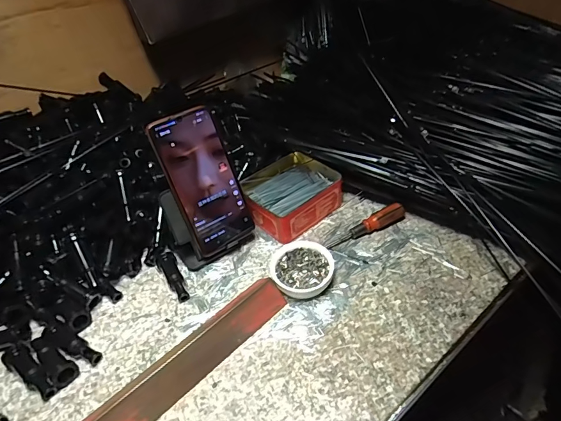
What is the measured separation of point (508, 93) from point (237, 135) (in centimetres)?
40.5

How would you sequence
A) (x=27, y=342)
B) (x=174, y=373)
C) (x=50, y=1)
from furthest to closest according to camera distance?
1. (x=50, y=1)
2. (x=27, y=342)
3. (x=174, y=373)

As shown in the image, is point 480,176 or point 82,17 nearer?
point 480,176

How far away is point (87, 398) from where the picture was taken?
39.7 centimetres

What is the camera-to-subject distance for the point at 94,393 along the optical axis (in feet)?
1.312

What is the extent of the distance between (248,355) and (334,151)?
0.290 m

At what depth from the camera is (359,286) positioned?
46.1cm

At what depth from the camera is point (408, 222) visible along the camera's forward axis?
53.6cm

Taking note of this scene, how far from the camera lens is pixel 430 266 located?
0.474m

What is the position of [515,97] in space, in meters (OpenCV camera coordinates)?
(0.295, -0.141, 0.477)

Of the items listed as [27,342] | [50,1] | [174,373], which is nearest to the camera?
[174,373]

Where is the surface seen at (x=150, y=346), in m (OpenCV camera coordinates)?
(-0.137, 0.144, 0.432)

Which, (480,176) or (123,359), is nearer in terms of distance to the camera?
(123,359)

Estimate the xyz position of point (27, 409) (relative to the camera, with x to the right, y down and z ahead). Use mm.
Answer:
(-239, 189, 396)

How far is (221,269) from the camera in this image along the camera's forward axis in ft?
1.650

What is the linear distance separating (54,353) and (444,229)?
0.477 meters

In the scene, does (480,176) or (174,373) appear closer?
(174,373)

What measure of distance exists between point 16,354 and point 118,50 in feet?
1.491

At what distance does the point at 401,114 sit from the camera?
0.503 meters

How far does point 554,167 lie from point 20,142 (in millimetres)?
681

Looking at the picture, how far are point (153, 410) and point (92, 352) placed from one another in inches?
3.94

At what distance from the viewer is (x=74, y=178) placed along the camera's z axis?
53.4 centimetres

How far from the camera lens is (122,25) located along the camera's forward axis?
633 mm
